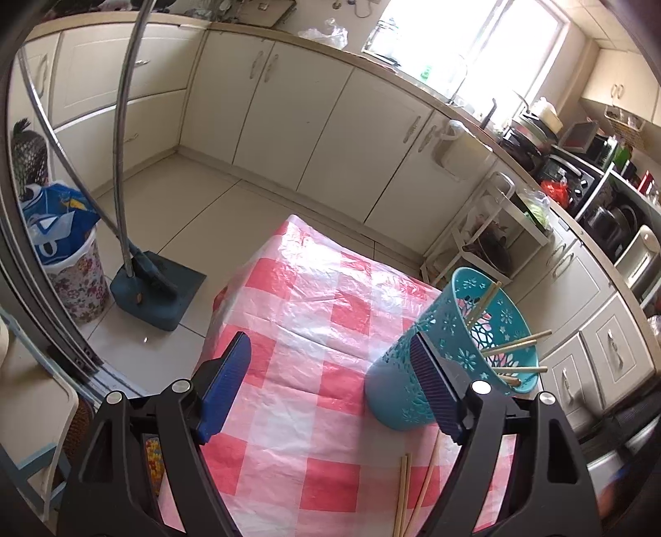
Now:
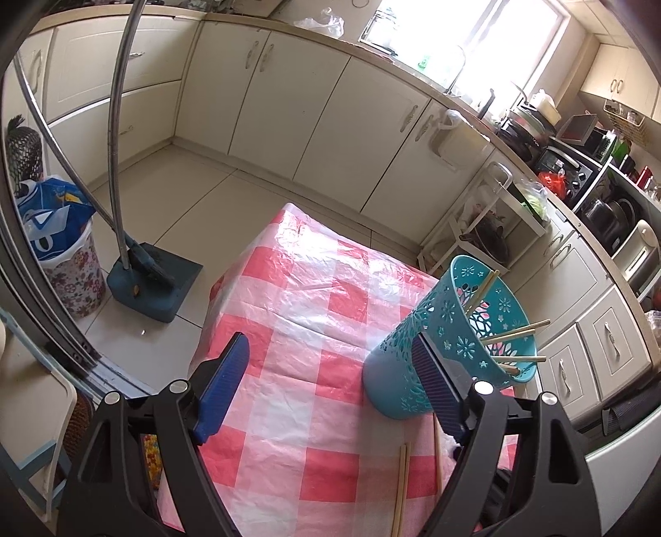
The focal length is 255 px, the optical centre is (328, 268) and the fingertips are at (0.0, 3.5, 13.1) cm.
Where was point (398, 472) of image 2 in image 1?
[399, 482]
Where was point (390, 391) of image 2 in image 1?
[392, 402]
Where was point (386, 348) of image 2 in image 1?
[388, 360]
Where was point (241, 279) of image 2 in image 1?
[244, 289]
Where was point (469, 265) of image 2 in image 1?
[470, 277]
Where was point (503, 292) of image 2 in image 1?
[505, 303]
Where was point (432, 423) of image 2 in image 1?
[433, 434]
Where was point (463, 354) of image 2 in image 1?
[464, 366]
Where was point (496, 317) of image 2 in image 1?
[498, 328]
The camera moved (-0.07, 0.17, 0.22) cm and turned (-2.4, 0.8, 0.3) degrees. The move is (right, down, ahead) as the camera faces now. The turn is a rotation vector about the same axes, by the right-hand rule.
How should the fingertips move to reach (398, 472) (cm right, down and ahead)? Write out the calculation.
Same point in image 1: (399, 482)
Lens distortion: too large to triangulate
Depth: about 19.8 cm
Right of the camera: about 7.4 cm
Down from the camera: about 21.6 cm
From the fingertips = (right, down, depth) - fingertips = (7.4, 21.6, 19.8) - (0.0, 3.5, 13.1) = (7.4, 18.1, 6.7) cm
Would closing now pinch that exact spot? no
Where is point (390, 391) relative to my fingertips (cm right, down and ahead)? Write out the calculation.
Same point in image 1: (392, 402)
Lens distortion: too large to triangulate
Depth: about 22.1 cm
Right of the camera: about 6.0 cm
Down from the camera: about 11.9 cm
From the fingertips = (right, down, depth) - fingertips = (6.0, 11.9, 22.1) - (0.0, 3.5, 13.1) = (6.0, 8.4, 9.0) cm
Would closing now pinch that exact spot? no
